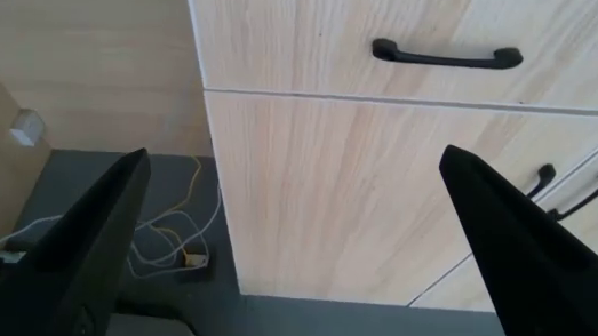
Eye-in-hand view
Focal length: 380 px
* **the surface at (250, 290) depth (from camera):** 1.02 m
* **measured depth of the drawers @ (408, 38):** 0.34 m
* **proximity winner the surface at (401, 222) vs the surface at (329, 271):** the surface at (401, 222)
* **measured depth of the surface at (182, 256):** 1.16 m
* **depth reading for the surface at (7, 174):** 1.12 m
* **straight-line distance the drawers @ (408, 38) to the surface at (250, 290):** 0.85 m
